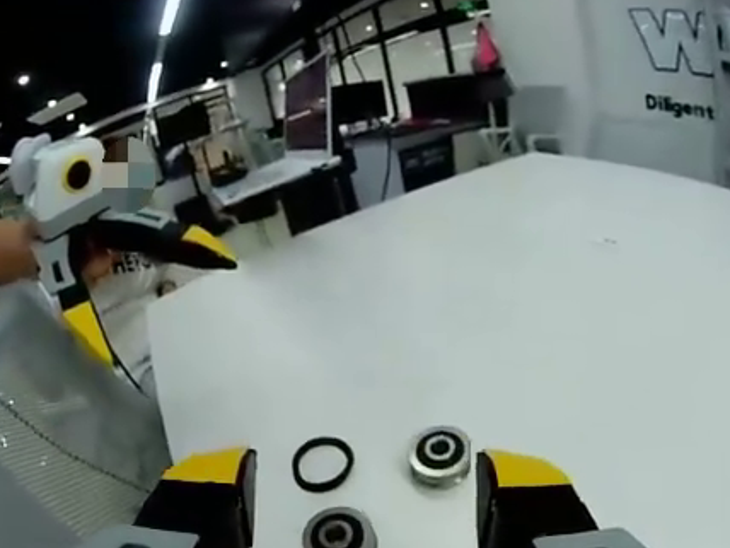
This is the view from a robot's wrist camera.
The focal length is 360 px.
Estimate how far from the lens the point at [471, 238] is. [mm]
513 millimetres

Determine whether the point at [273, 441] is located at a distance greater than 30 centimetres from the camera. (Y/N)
N

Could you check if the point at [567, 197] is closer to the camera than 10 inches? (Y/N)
N

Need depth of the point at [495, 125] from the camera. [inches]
80.8 inches

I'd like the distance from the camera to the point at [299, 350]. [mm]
351 millimetres

